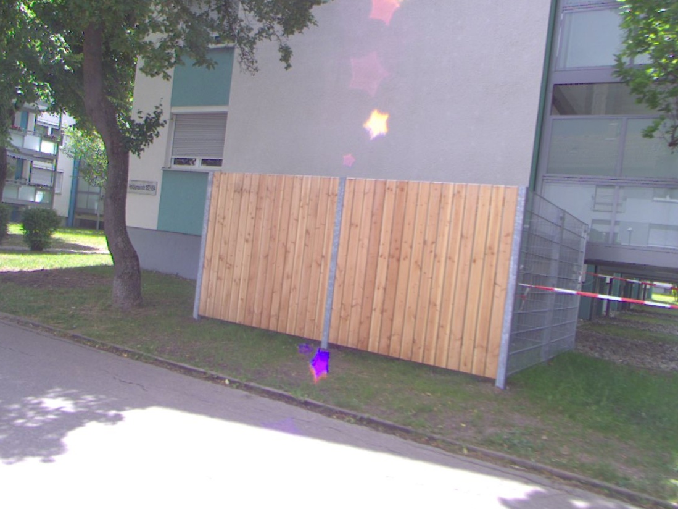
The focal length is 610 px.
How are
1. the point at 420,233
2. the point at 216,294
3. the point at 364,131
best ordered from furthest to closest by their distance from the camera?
the point at 364,131, the point at 216,294, the point at 420,233

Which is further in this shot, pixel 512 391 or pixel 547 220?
pixel 547 220

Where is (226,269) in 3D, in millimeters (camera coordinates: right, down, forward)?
(-1477, 190, 7968)

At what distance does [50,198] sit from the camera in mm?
33655

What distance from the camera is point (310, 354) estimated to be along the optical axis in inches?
271

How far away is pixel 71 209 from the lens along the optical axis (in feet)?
123

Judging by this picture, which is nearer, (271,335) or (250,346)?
(250,346)

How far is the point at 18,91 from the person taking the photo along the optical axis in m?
7.28

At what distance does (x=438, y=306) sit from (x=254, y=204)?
2771mm

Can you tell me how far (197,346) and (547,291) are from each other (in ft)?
13.3

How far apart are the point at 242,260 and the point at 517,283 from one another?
349 centimetres

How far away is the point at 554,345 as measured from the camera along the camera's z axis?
7.73m

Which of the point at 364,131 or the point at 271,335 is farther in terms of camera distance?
the point at 364,131

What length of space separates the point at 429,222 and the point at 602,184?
4369 millimetres

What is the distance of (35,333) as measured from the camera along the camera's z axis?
6.86 m

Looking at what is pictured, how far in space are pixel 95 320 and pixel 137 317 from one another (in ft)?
1.73

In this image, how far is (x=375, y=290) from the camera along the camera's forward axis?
6.84 meters

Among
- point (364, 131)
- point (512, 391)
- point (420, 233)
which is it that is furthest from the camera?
point (364, 131)

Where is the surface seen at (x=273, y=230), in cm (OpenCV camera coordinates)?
(-82, -29, 759)

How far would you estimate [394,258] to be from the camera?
6.75 meters

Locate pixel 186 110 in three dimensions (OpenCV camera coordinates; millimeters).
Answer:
(-3473, -3152, 13796)

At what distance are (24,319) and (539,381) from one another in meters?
6.04

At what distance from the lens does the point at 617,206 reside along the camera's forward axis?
9404 mm
